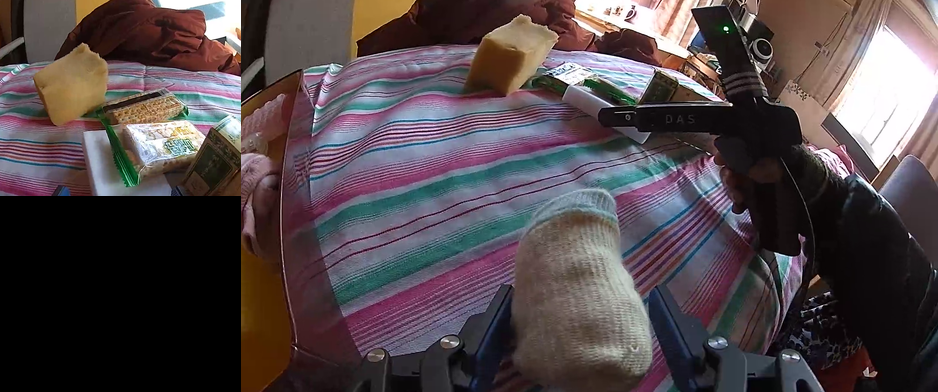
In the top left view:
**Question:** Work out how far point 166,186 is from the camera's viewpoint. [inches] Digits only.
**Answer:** 4.5

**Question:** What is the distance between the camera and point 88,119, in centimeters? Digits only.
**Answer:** 21.9

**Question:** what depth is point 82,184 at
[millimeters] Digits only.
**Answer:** 143

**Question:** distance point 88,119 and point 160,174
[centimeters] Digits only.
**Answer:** 12.4

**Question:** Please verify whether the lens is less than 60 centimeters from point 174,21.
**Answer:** yes

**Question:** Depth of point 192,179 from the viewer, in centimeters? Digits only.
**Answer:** 12.3

